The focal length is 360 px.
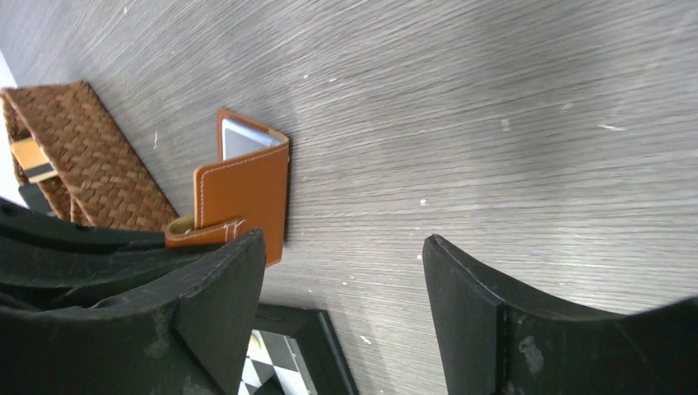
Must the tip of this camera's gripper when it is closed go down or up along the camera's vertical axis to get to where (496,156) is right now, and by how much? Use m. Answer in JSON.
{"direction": "up", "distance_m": 0.037}

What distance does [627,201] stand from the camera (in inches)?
5.82

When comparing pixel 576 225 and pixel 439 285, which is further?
pixel 576 225

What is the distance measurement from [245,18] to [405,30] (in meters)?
0.123

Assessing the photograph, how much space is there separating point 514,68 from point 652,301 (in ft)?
0.393

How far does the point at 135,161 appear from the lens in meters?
0.408

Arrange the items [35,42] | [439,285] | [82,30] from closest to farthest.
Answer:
1. [439,285]
2. [82,30]
3. [35,42]

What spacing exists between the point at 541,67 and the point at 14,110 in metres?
0.534

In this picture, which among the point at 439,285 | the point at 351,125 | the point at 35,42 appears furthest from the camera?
the point at 35,42

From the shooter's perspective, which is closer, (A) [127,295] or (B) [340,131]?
(A) [127,295]

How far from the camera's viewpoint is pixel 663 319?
1.58 inches

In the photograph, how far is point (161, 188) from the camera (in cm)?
40.9

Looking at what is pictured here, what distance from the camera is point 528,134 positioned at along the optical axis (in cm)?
16.2

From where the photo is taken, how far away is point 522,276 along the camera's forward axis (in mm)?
187

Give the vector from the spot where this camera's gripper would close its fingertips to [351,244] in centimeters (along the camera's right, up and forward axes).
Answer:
(0.4, -1.6, 10.6)

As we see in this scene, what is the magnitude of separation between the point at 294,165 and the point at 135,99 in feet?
0.763

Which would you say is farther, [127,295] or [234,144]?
[234,144]

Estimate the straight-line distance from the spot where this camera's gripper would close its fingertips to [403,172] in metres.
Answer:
0.075

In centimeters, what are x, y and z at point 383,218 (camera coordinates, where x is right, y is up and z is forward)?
(2.1, -1.3, 22.9)

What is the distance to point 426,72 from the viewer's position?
0.589 ft

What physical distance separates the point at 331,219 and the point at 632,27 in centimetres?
19.1

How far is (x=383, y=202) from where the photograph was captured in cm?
22.5

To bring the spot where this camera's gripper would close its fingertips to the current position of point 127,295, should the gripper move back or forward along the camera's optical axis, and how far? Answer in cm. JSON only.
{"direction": "back", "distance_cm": 6.7}

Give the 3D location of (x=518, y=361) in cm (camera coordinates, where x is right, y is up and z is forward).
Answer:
(3.2, -3.1, 6.7)

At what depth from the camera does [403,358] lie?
10.43 inches

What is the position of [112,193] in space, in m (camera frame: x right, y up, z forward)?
(-0.255, 0.005, 0.377)

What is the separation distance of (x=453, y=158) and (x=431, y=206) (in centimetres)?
3.2
